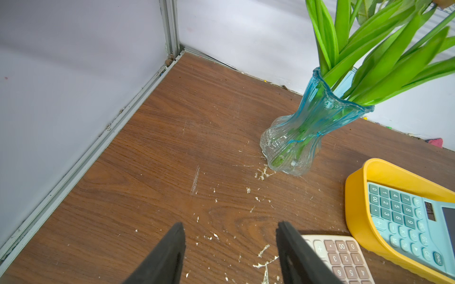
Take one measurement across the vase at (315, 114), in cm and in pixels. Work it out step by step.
Actual span ≈ 18.3 cm
Edge pixels: (267, 161), (351, 82)
Span in pixels = √((351 − 267)² + (161 − 82)²) = 115 px
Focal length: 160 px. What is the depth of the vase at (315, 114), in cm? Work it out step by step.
Distance from the camera = focal length × actual span / span in pixels = 160 × 18.3 / 115 = 25.5 cm
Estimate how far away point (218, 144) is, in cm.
34.9
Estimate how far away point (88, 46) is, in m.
0.27
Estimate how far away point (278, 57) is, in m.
0.44
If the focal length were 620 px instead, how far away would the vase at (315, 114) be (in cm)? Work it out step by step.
Distance from the camera = focal length × actual span / span in pixels = 620 × 18.3 / 115 = 98.7 cm
